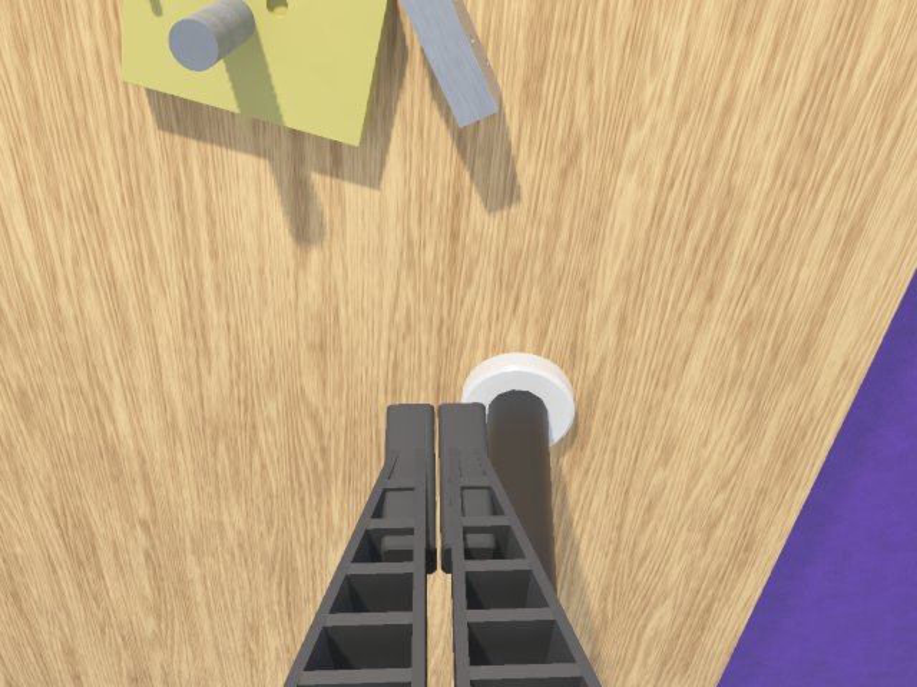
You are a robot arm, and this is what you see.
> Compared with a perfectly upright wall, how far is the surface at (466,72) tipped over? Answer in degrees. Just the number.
90
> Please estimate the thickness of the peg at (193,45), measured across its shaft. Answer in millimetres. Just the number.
26
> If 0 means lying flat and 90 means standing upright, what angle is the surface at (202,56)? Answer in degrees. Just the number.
0
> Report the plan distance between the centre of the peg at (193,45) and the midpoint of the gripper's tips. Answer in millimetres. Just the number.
153
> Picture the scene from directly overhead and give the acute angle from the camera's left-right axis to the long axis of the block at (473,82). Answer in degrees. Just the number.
65
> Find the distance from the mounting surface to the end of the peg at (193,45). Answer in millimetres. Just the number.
65
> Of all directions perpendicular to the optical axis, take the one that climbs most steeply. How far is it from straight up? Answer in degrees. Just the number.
56
